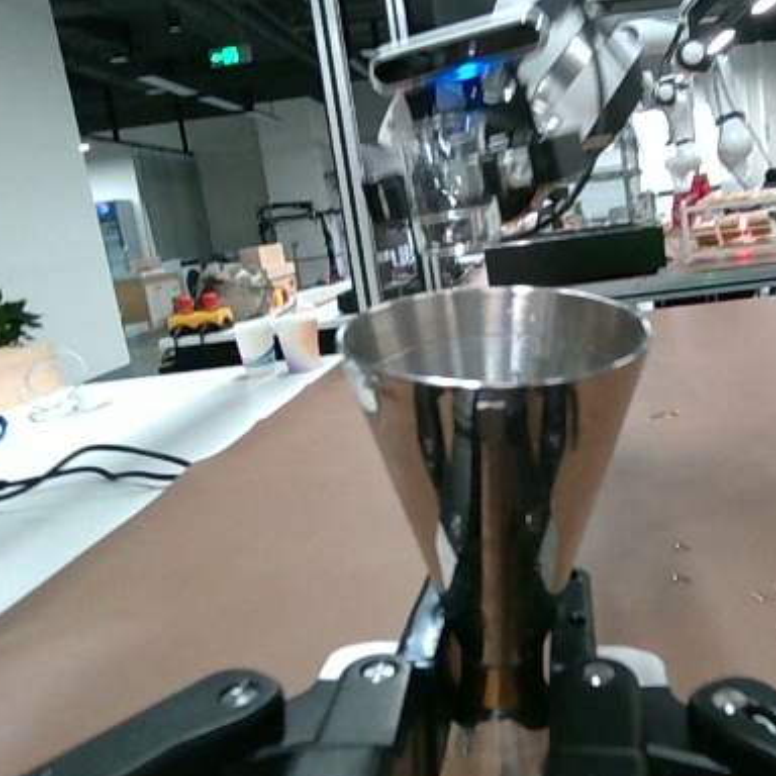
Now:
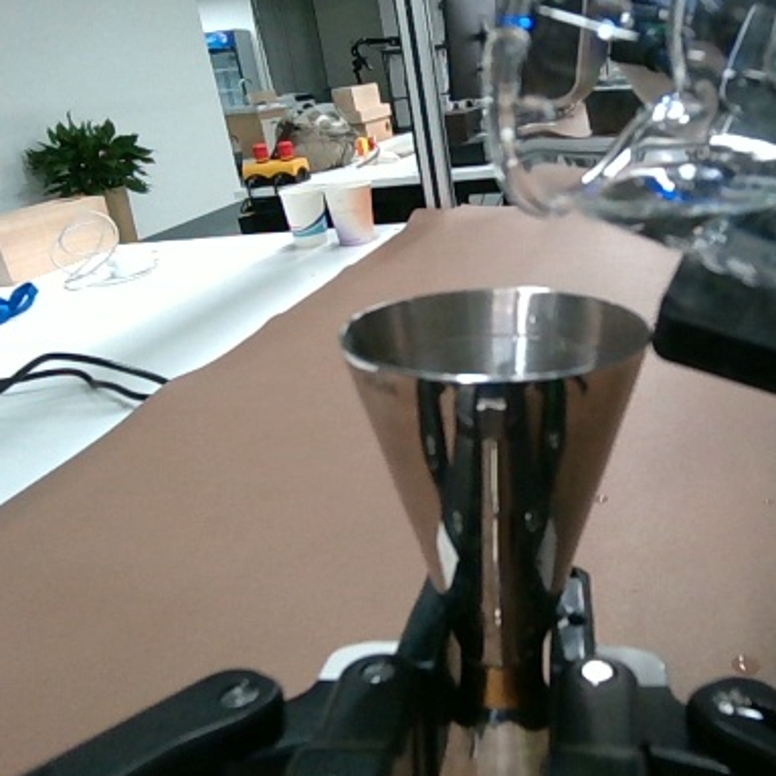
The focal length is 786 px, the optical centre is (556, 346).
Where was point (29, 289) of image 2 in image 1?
[0, 421]
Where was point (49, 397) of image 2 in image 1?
[76, 489]
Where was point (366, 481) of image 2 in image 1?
[392, 501]
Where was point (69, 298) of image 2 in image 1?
[39, 427]
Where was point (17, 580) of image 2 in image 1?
[141, 579]
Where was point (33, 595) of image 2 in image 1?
[160, 583]
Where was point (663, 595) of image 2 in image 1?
[624, 525]
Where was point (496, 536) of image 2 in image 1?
moved
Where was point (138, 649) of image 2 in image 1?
[265, 595]
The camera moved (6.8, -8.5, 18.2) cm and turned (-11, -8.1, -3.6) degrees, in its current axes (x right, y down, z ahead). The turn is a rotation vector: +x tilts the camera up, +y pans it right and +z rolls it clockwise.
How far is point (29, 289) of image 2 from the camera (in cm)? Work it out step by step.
Same point in image 1: (0, 421)
Lens distortion: small
Corrected for the turn = (0, 421) rotated by (11, 8.1, 3.6) degrees = (152, 240)
Disparity in x = 152 − 29 = 123 px
Pixels from centre = 152 − 556 = -404 px
Depth = (focal length × move right − pixels from centre × move ahead) / disparity = (786 × 6.8 − (-404) × 18.2) / 123 = (5344.8 − (-7352.8)) / 123 = 12697.6 / 123 = 103.2 cm
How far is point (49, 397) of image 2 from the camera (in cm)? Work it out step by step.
Same point in image 1: (76, 489)
Lens distortion: small
Corrected for the turn = (76, 489) rotated by (11, 8.1, 3.6) degrees = (219, 307)
Disparity in x = 219 − 49 = 170 px
Pixels from centre = 219 − 556 = -337 px
Depth = (focal length × move right − pixels from centre × move ahead) / disparity = (786 × 6.8 − (-337) × 18.2) / 170 = (5344.8 − (-6133.4)) / 170 = 11478.2 / 170 = 67.5 cm
